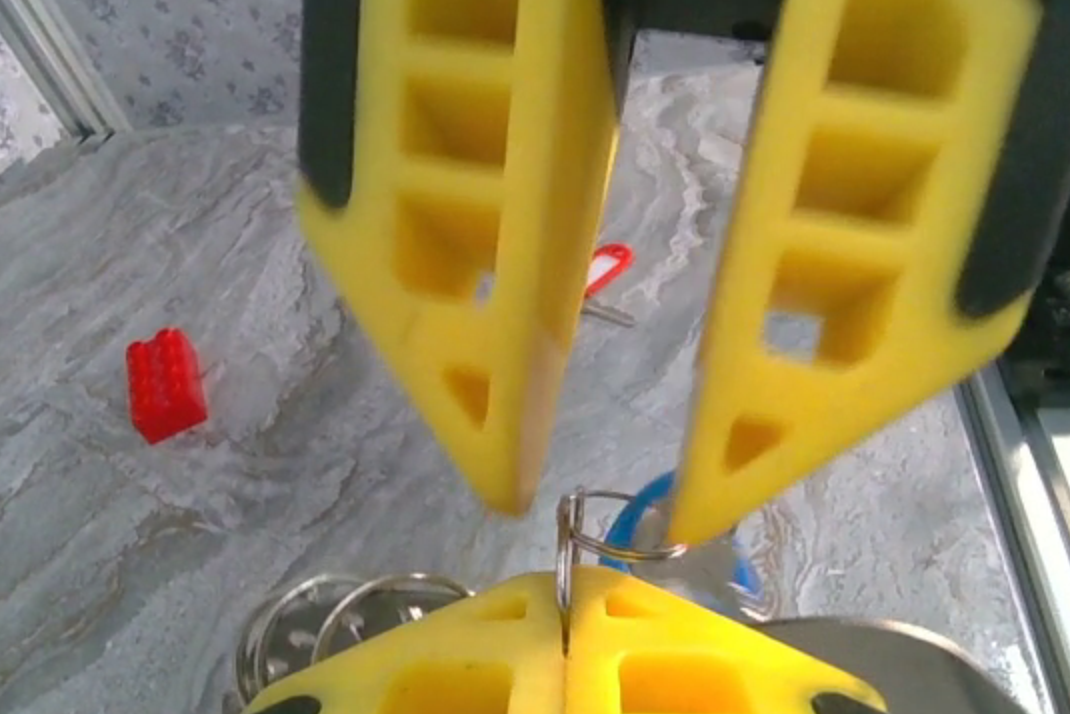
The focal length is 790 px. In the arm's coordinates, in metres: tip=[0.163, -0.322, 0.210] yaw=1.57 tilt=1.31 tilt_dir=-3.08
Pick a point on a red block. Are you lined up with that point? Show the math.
Red block: pixel (165, 381)
Spot straight below the gripper: (560, 616)
Offset right in the image: about -0.244 m
Offset up in the image: about 0.240 m
Image right, in the arm's axes = (cos(yaw), sin(yaw)) = (cos(1.57), sin(1.57)) = (0.001, 1.000)
Image up, in the arm's axes = (-sin(yaw), cos(yaw)) = (-1.000, 0.001)
Move = offset right * image right + offset up * image up = -0.244 * (0.001, 1.000) + 0.240 * (-1.000, 0.001) = (-0.240, -0.244) m
Goal = tip + move = (0.163, -0.322) + (-0.240, -0.244) = (-0.077, -0.566) m
Distance to move = sqrt((-0.240)^2 + (-0.244)^2) = 0.342 m
Lined up (within 0.02 m)? 0.342 >= 0.02, so no
